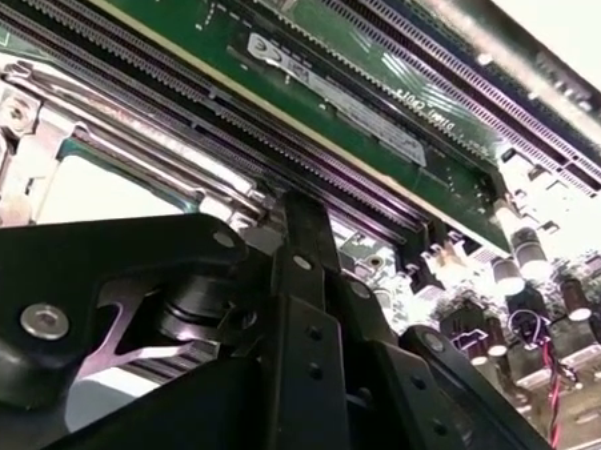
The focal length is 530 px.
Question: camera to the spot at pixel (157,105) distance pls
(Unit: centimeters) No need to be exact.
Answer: Estimated at 14 cm.

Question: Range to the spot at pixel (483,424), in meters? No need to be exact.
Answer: Close to 0.10 m.

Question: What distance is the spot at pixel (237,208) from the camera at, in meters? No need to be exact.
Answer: It's roughly 0.16 m from the lens.

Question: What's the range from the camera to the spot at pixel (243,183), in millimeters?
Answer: Its depth is about 155 mm.

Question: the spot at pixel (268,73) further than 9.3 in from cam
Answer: nope

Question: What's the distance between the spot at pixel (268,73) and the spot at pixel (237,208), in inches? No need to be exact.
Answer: Estimated: 2 in.

